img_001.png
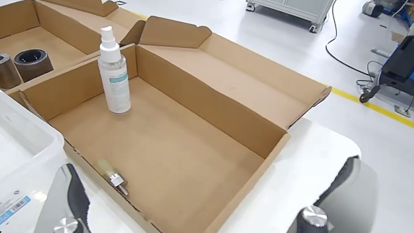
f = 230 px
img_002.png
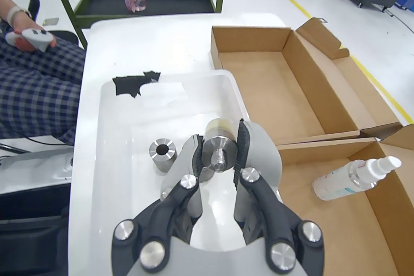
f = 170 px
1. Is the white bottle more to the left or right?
Right.
